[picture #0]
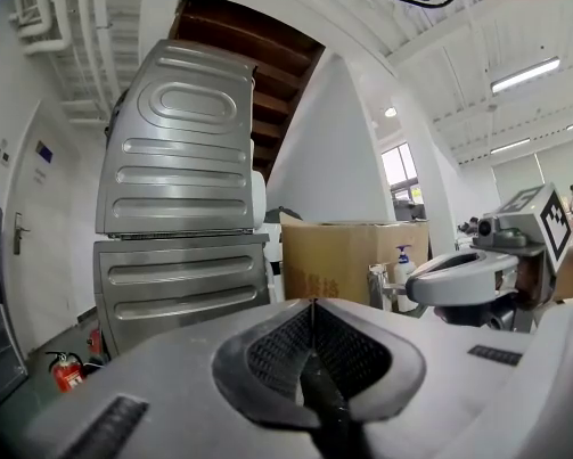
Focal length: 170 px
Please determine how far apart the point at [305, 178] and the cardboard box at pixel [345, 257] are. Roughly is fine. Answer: Approx. 128 centimeters
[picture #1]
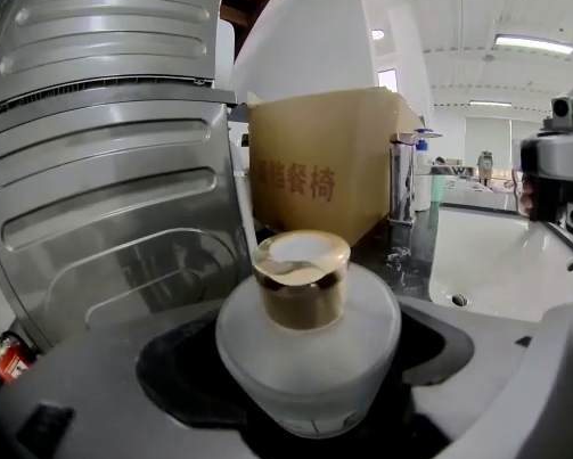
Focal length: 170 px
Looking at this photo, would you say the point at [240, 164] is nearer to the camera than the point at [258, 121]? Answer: Yes
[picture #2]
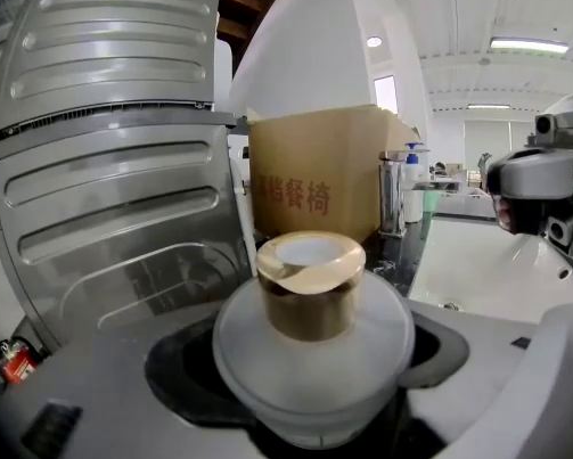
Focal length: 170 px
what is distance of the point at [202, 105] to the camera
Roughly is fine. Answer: Approx. 30 centimeters
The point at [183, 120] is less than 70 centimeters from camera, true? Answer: Yes
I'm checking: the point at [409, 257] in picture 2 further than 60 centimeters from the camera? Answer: No
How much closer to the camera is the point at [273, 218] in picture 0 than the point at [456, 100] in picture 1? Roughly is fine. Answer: 134 centimeters
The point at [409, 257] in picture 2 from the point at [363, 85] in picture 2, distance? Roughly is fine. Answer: Approx. 100 centimeters
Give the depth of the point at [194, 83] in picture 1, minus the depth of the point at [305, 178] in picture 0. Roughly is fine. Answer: -141 centimeters
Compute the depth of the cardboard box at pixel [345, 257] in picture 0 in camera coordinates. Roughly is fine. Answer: Approx. 53 centimeters
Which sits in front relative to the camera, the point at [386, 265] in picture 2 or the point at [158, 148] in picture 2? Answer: The point at [386, 265] in picture 2
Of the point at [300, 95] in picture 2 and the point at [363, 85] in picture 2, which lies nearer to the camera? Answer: The point at [363, 85] in picture 2
